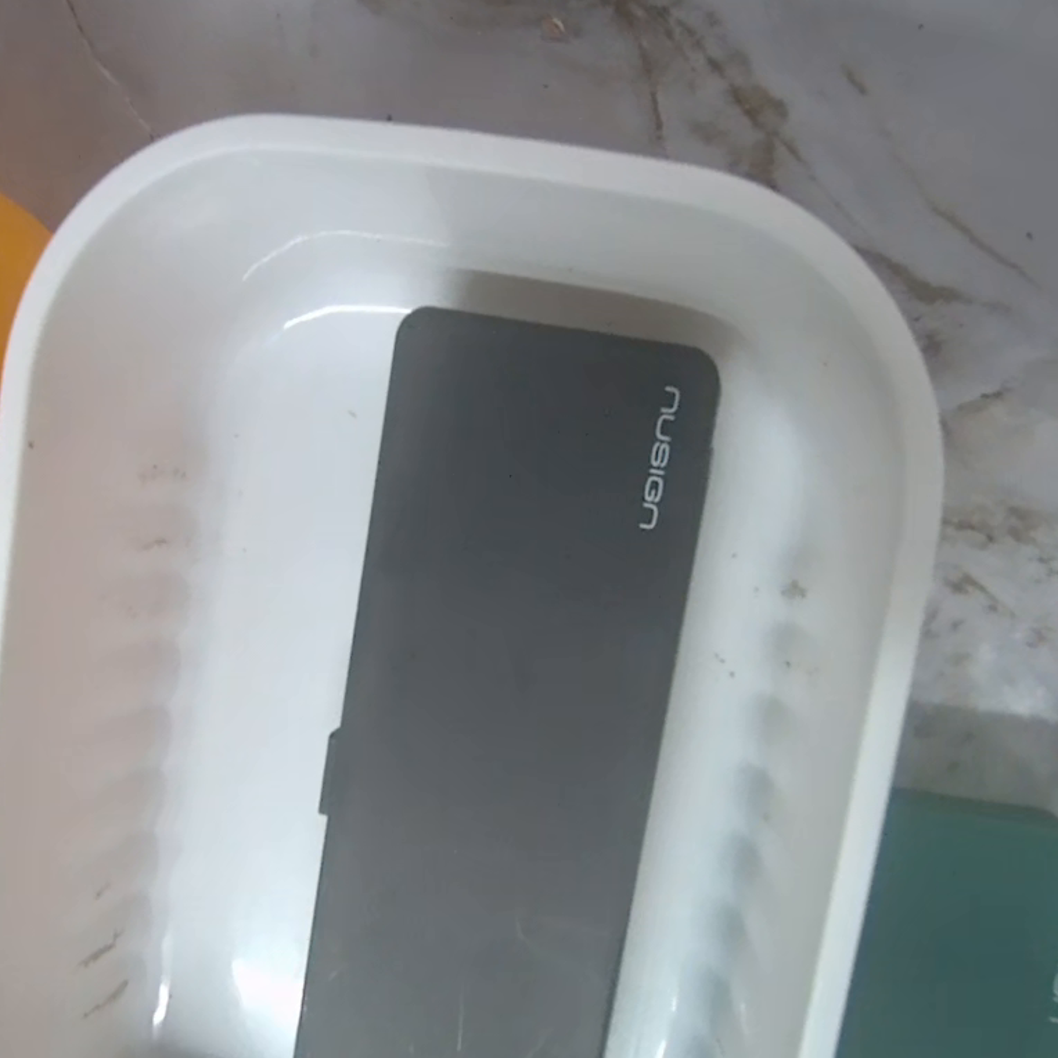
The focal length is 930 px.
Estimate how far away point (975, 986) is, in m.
0.19
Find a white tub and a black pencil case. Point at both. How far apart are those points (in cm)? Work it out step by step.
White tub: at (889, 360), depth: about 14.5 cm
Black pencil case: at (486, 763), depth: about 20.0 cm
Offset across the image: about 9.1 cm
Depth offset = 20.0 - 14.5 = 5.5 cm
Straight-line distance = sqrt(offset across the image^2 + depth offset^2) = sqrt(9.1^2 + 5.5^2) = 10.6 cm
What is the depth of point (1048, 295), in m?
0.20
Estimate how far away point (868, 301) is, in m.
0.15
